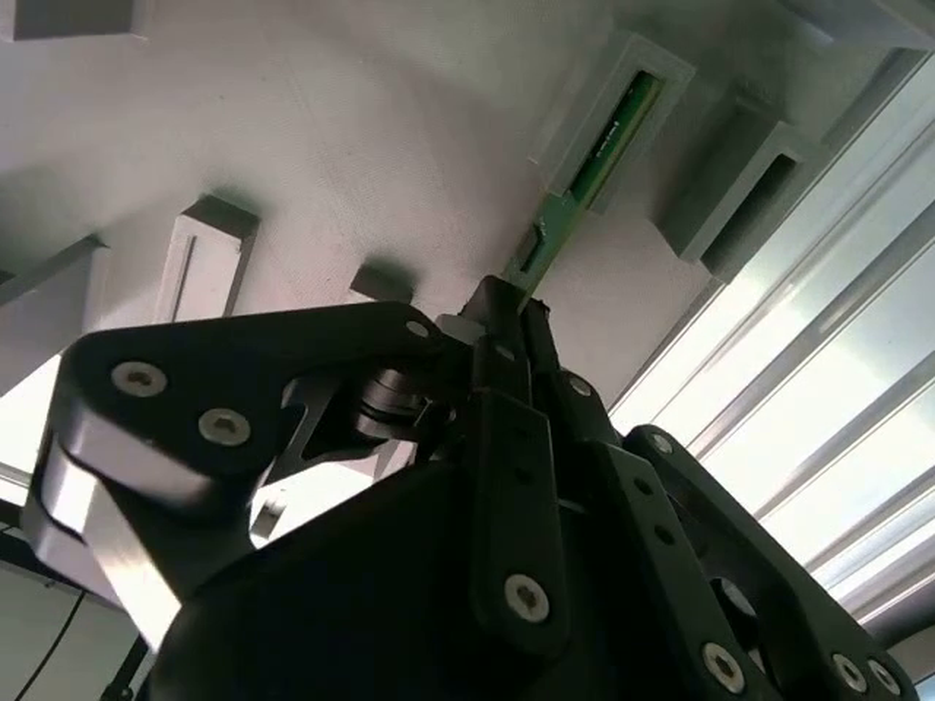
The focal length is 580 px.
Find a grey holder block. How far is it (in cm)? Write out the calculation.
Location: (761, 164)
Edge pixels: (695, 261), (785, 123)
Apparent size = √((785 - 695)² + (261 - 123)²) = 165 px
True size ≈ 3.5 cm
Depth = focal length · true size / apparent size = 580 · 3.5 / 165 = 12.3 cm
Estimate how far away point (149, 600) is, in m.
0.066
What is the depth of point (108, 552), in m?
0.070
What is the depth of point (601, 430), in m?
0.116
